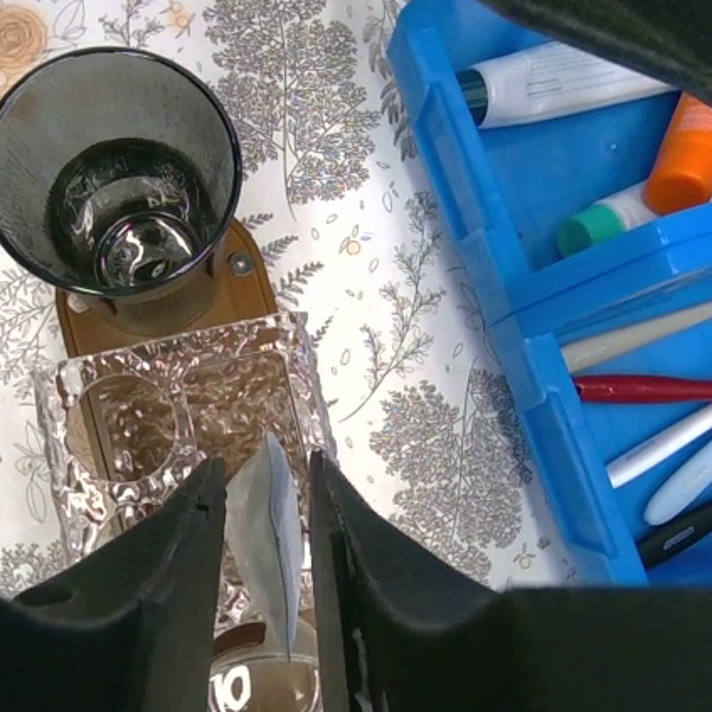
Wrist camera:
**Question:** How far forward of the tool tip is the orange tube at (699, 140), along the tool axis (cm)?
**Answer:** 20.6 centimetres

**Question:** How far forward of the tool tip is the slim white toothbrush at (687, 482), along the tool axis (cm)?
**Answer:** 9.5 centimetres

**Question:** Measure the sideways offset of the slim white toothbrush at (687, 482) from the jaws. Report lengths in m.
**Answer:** 0.210 metres right

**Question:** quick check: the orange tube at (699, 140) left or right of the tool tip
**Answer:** Right

